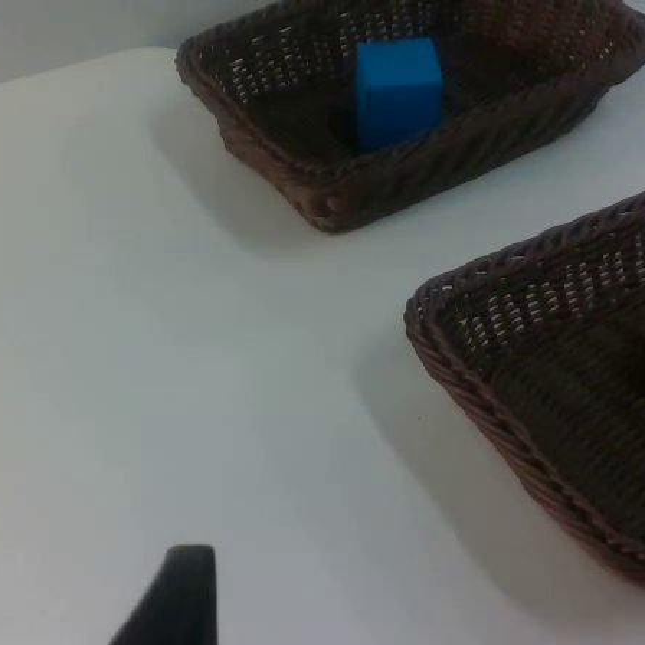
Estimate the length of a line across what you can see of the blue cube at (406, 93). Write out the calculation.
True size ≈ 5.4 cm
Endpoints: (356, 97), (441, 91)
Size in the image = √((441 - 356)² + (97 - 91)²) = 85 px
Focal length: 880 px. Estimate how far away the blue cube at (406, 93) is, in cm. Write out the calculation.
Depth = focal length · true size / size in the image = 880 · 5.4 / 85 = 55.9 cm
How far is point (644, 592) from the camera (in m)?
0.41
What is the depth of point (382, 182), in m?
0.54
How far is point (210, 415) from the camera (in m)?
0.50
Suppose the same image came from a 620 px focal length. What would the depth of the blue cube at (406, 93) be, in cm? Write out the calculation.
Depth = focal length · true size / size in the image = 620 · 5.4 / 85 = 39.4 cm
